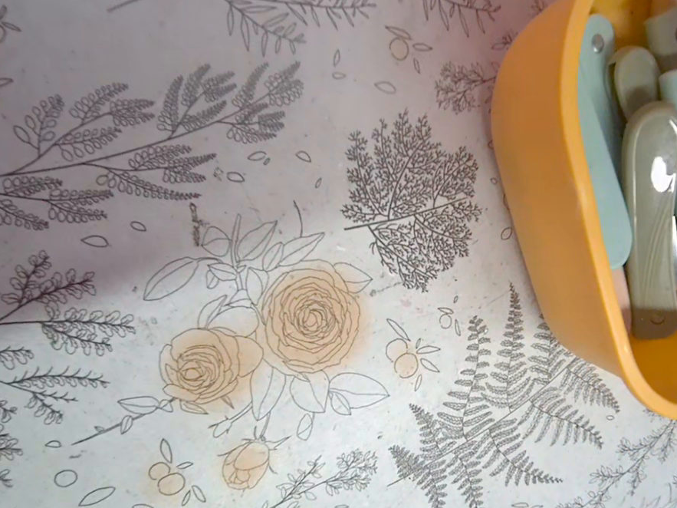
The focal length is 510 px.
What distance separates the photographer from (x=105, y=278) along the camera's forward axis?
0.186m

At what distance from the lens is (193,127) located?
0.622ft

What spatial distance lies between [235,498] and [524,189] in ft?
0.511

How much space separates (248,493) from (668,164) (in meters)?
0.208

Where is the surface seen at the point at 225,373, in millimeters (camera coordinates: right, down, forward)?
(-40, 42, 195)

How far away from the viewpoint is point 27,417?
0.182 meters

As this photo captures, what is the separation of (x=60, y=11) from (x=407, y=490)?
199 millimetres

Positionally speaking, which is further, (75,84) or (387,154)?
(387,154)

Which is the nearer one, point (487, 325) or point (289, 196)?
point (289, 196)

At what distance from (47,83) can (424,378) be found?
158 millimetres

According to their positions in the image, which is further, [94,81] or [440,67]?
[440,67]

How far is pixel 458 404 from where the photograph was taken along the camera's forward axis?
0.719 ft

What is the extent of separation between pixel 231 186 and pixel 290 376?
68 millimetres

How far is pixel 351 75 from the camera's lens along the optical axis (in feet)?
0.659

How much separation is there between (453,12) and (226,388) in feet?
0.524

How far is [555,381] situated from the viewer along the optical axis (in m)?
0.231

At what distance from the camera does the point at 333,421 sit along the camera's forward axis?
0.206 m

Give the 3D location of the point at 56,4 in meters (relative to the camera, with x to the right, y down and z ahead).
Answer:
(-0.079, -0.066, 0.180)

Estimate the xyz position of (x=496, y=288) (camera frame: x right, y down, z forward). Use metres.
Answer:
(0.071, 0.015, 0.220)

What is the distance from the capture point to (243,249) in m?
0.195

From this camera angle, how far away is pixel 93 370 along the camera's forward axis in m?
0.186
